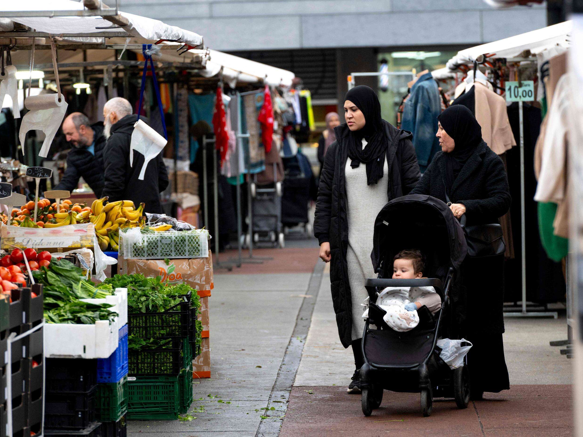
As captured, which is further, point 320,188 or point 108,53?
point 108,53

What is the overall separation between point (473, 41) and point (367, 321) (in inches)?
1029

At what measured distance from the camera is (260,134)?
80.6 ft

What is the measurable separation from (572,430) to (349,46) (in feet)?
88.3

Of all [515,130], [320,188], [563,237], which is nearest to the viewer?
[563,237]

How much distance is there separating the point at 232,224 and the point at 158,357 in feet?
54.8

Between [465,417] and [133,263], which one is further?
[133,263]

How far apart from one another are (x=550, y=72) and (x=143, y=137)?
6.32 m

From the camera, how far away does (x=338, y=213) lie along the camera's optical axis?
10.5 metres

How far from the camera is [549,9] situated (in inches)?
745

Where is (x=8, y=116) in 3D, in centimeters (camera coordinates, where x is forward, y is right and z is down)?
(2237, -389, -140)

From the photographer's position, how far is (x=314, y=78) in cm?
4428

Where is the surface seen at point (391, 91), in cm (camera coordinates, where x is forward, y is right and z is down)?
(3742, 231, -292)

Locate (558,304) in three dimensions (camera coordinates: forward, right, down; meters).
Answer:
(17.86, 2.92, 0.94)

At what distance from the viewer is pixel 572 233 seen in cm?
469

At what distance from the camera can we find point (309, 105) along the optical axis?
37315 millimetres

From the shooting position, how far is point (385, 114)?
37.3m

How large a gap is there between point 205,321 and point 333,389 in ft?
3.54

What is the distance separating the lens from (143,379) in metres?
9.50

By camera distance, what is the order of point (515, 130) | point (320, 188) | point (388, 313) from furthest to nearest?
point (515, 130), point (320, 188), point (388, 313)

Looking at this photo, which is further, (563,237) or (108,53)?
(108,53)

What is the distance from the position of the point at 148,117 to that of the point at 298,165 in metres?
11.0

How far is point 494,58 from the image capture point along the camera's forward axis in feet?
48.4
